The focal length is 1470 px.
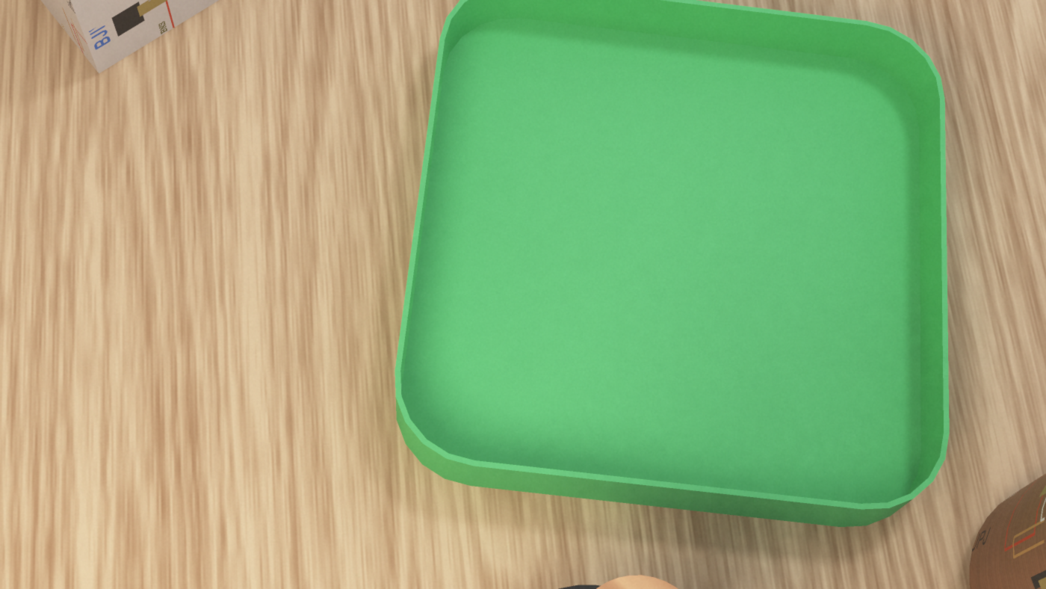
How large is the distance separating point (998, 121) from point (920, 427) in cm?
14.8

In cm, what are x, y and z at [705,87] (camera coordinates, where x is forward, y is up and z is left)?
(62.9, 8.8, -7.8)

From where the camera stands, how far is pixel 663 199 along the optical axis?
23.94 inches

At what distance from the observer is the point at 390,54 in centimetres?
62.8

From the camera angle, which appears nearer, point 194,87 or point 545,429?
point 545,429

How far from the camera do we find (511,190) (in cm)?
60.5

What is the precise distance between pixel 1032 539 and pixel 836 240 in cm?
15.7

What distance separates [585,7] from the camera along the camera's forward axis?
0.623m

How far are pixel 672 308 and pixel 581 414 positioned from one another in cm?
5.8

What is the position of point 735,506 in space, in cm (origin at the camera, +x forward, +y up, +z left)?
(55.2, -7.9, -8.0)

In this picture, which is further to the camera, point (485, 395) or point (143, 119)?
point (143, 119)

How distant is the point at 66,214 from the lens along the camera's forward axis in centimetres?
59.0

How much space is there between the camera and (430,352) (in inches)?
22.70

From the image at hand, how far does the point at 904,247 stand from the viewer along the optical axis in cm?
60.8

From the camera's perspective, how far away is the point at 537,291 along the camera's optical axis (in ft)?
1.933

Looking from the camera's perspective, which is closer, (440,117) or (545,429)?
(545,429)

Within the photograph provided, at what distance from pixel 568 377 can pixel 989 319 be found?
17.6 centimetres
